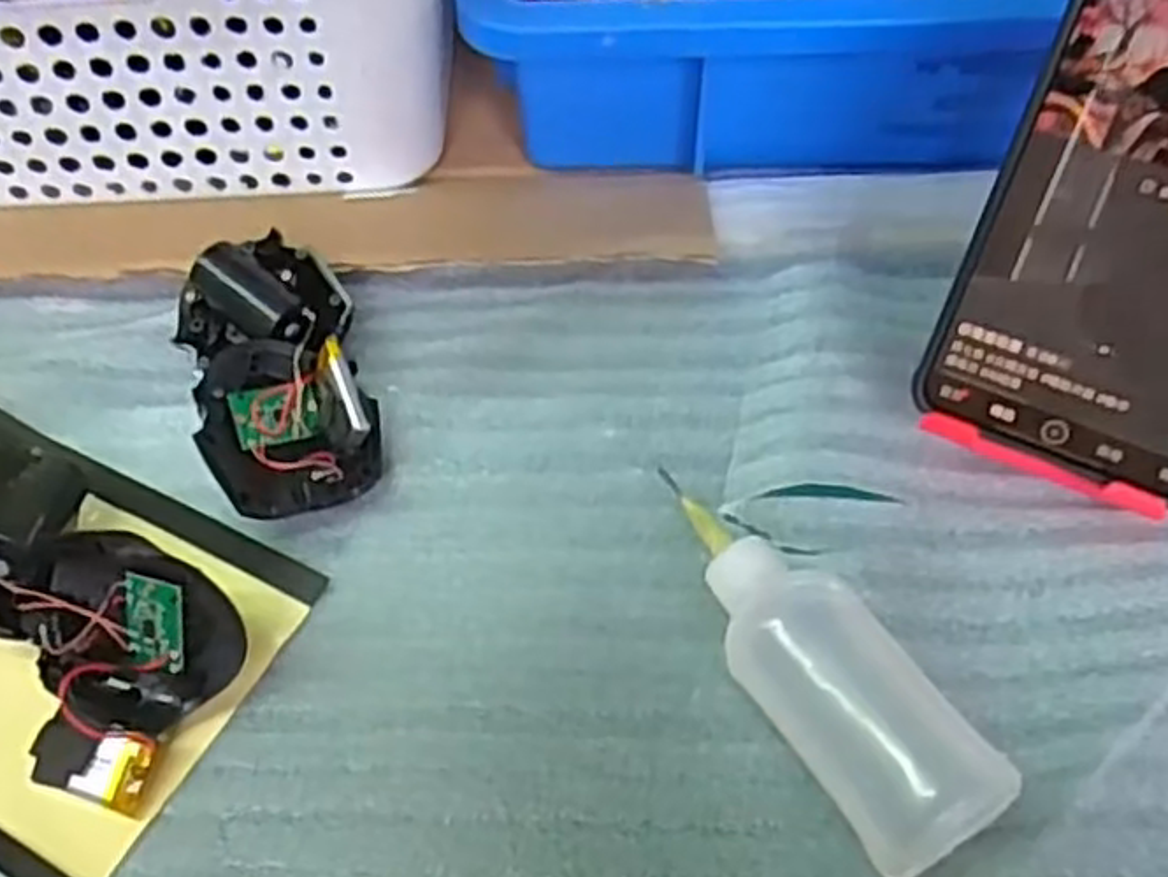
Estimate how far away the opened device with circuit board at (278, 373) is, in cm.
35.0
